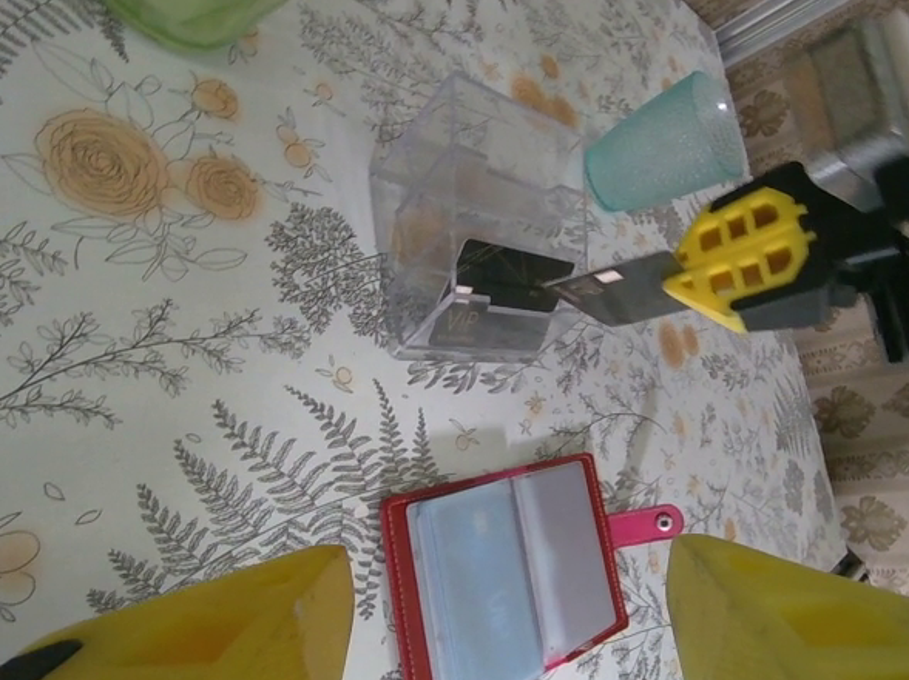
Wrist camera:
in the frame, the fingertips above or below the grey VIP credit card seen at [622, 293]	below
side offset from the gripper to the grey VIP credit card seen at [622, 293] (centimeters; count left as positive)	-5
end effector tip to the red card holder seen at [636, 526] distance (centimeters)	30
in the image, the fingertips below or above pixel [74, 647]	above
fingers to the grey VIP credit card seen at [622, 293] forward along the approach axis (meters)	0.19
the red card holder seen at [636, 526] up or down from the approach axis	down
